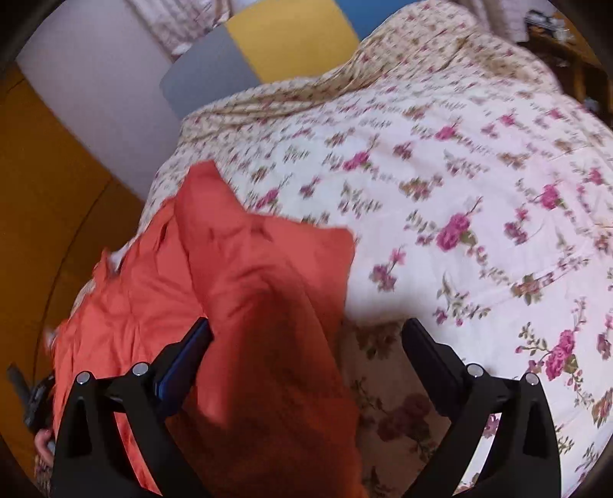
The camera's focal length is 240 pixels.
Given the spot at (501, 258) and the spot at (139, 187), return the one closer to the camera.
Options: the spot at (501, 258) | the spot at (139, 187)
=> the spot at (501, 258)
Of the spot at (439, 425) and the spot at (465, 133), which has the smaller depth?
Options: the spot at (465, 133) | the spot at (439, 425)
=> the spot at (439, 425)
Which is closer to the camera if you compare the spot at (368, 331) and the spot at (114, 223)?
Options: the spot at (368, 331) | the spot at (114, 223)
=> the spot at (368, 331)
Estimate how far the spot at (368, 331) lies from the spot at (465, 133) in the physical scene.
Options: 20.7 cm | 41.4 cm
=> 20.7 cm
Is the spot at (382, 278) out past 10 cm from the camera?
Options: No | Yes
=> Yes
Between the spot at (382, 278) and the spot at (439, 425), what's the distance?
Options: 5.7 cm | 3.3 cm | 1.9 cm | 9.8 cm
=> 9.8 cm
